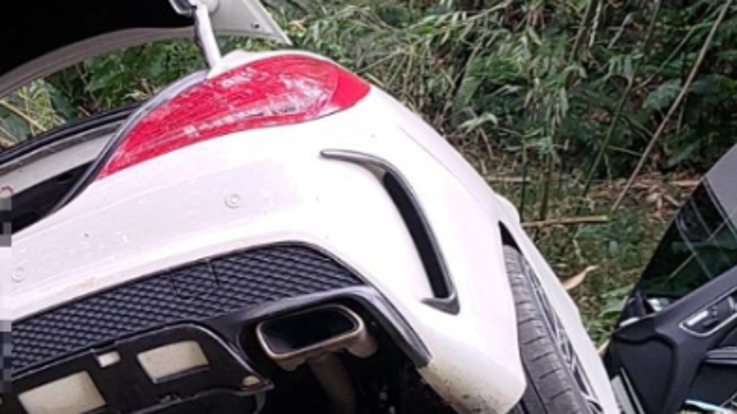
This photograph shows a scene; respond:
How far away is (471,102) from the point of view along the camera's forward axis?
5.52 m

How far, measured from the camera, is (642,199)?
6.52 metres

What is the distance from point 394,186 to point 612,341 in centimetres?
159

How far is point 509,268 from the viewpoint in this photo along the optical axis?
2.32 m

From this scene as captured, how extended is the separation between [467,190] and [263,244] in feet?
2.36

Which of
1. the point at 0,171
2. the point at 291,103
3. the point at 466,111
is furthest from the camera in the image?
the point at 466,111

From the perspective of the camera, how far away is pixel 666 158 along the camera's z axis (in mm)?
7094

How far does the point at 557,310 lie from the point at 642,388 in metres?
0.53

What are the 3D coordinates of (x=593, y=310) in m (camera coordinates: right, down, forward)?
(1.04, 0.49, 4.93)

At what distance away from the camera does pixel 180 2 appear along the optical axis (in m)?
2.14

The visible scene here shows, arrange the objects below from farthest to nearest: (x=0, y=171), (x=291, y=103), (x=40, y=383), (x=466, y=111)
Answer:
(x=466, y=111), (x=0, y=171), (x=291, y=103), (x=40, y=383)

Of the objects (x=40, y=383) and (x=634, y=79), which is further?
(x=634, y=79)

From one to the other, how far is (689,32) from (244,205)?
4957 millimetres

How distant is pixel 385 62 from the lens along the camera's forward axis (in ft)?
17.2

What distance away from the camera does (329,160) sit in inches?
70.2

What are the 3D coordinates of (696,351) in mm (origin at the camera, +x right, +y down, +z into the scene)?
(882, 396, 2901)

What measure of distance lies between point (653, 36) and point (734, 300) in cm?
357

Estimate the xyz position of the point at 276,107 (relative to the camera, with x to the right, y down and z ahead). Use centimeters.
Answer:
(-17, -18, 186)

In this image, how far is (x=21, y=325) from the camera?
1540mm

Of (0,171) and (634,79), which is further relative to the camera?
(634,79)

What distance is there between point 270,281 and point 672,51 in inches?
204

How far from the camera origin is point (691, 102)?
689 centimetres

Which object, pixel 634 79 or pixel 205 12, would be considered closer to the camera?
pixel 205 12
